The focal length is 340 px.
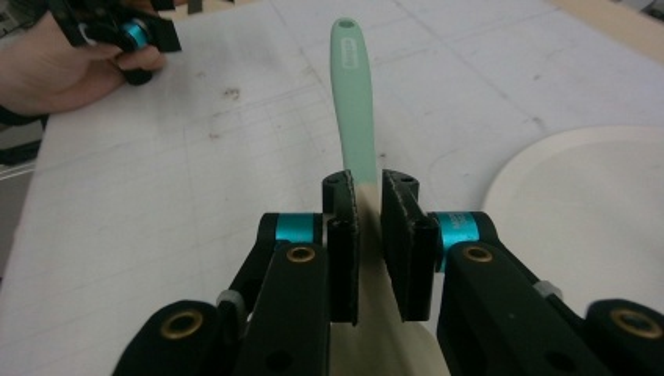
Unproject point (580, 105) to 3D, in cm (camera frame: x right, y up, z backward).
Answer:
(18.8, 6.2, -25.5)

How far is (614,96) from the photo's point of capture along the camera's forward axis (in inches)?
10.14

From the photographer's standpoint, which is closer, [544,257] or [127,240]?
[544,257]

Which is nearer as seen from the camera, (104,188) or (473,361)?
(473,361)

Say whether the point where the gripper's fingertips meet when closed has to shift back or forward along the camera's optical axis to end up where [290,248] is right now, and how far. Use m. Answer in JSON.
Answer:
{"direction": "back", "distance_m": 0.043}

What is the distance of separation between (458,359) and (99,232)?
0.24 meters

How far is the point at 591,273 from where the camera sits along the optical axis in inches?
6.60

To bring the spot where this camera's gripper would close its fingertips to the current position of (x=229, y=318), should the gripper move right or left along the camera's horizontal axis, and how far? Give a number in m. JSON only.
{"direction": "left", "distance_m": 0.026}

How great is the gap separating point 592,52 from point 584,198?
179 mm

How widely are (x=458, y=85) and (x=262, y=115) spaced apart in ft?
0.55

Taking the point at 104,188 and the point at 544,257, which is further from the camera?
the point at 104,188

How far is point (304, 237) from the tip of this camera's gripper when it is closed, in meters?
0.04

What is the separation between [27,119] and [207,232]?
9.58 inches

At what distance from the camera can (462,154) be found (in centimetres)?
23.8

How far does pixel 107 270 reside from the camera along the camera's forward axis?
211 mm

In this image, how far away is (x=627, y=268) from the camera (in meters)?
0.17

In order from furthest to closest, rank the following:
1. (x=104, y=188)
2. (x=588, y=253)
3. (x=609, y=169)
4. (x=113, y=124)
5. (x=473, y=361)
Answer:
1. (x=113, y=124)
2. (x=104, y=188)
3. (x=609, y=169)
4. (x=588, y=253)
5. (x=473, y=361)

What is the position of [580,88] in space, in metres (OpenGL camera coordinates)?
(0.196, 0.078, -0.267)

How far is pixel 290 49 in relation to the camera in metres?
0.35

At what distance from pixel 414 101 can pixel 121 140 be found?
24.8 cm

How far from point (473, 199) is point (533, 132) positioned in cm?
7.9

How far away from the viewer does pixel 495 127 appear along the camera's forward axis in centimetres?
25.1

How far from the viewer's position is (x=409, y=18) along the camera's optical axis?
0.36 metres

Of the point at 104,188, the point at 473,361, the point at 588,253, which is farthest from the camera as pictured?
the point at 104,188

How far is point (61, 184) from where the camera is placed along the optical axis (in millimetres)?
262

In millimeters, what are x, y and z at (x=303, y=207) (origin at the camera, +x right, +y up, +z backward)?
(-19, -13, -225)

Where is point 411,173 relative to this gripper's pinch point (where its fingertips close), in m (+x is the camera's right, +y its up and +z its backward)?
(0.045, 0.016, -0.121)
